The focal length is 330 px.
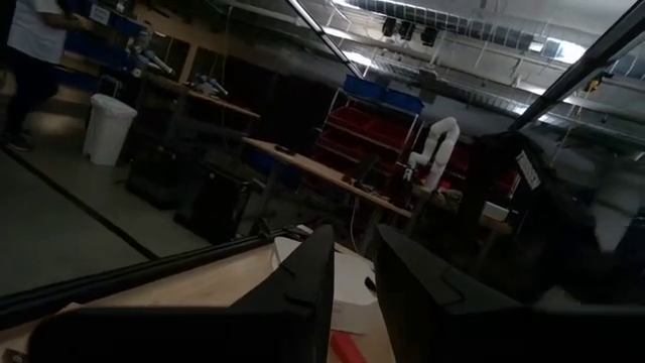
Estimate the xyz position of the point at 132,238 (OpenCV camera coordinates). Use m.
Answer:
(-1.318, 0.369, 2.222)

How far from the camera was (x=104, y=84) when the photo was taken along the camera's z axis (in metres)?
3.657

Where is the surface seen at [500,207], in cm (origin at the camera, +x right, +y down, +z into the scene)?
(134.1, 17.2, 247.8)

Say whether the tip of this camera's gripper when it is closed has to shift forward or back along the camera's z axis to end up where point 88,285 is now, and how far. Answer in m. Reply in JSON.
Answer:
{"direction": "forward", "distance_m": 0.281}

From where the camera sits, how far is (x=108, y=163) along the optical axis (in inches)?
132.43

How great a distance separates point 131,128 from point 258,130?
1.477 meters

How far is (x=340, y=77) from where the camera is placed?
4323mm

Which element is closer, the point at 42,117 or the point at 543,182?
the point at 543,182

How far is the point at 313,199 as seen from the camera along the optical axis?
4210 millimetres

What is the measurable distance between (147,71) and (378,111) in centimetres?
272.3

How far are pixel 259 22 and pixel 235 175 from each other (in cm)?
288.0

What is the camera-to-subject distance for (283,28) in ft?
14.733

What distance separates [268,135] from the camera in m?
4.335

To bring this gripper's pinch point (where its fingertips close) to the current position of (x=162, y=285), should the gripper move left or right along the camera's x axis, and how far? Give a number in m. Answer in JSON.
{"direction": "left", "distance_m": 0.247}

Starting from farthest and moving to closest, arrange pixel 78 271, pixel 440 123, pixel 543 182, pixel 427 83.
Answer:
pixel 427 83, pixel 440 123, pixel 78 271, pixel 543 182

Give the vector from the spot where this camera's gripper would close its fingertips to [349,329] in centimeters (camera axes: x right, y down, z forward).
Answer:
(3.1, 22.1, 43.2)

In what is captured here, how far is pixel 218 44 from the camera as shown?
4.533 metres

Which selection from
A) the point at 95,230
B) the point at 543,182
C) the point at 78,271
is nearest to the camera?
the point at 543,182

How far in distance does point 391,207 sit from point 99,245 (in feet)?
7.033

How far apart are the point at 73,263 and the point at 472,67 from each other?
412.2 centimetres

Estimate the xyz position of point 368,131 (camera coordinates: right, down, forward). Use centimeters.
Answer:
(53.9, -65.6, 404.0)

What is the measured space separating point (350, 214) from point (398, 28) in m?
2.366

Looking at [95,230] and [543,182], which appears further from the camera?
[95,230]

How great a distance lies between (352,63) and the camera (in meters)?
4.433

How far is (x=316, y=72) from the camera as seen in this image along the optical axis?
172.49 inches

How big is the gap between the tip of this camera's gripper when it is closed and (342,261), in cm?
55.2

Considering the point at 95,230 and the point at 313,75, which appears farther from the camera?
the point at 313,75
